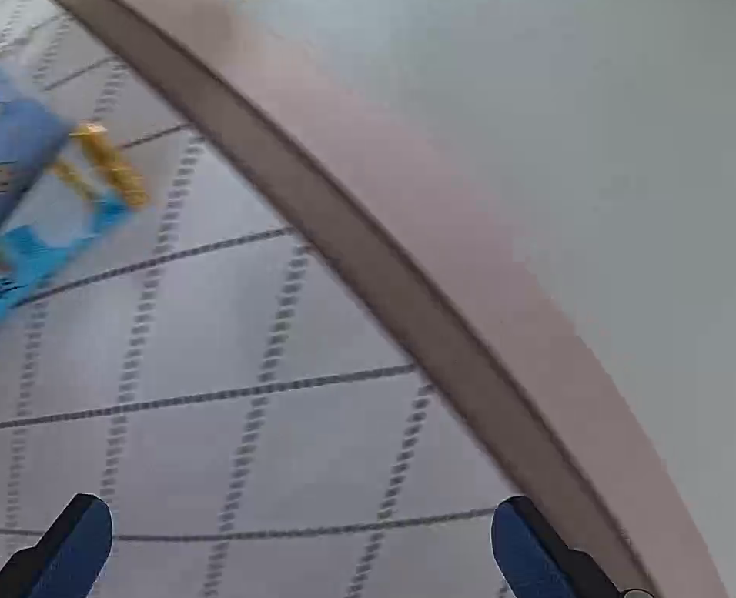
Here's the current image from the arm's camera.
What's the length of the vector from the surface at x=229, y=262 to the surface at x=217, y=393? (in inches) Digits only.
1.7
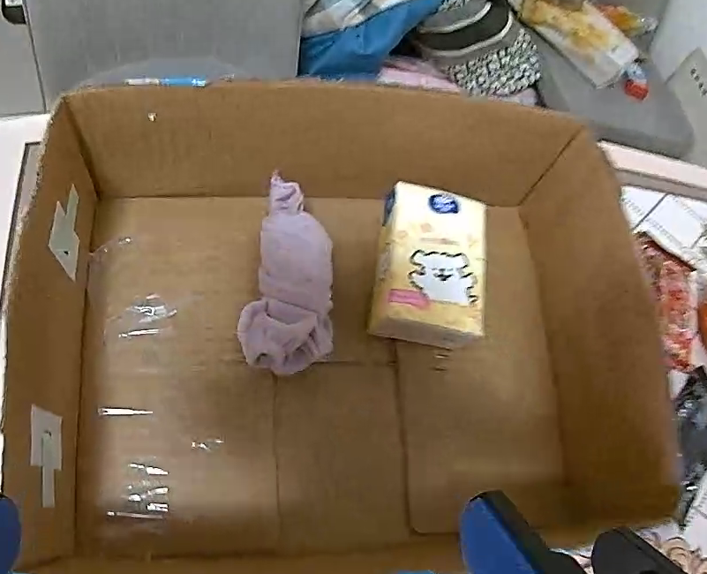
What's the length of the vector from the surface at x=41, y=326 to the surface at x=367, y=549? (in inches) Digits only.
8.6
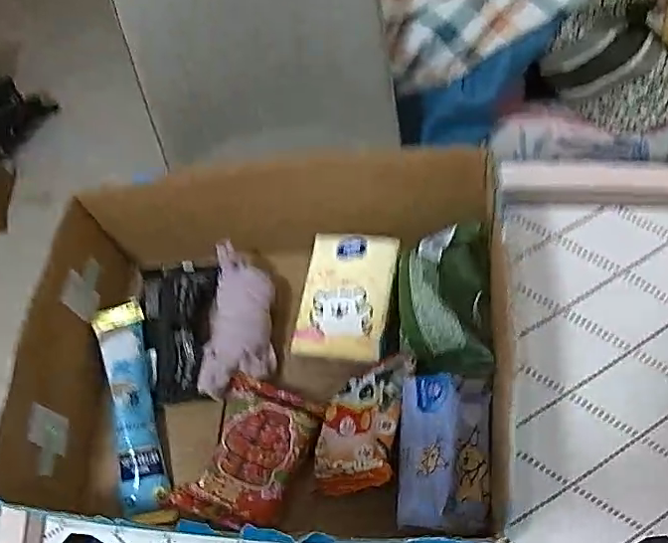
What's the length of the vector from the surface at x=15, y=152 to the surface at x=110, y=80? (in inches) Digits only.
15.6
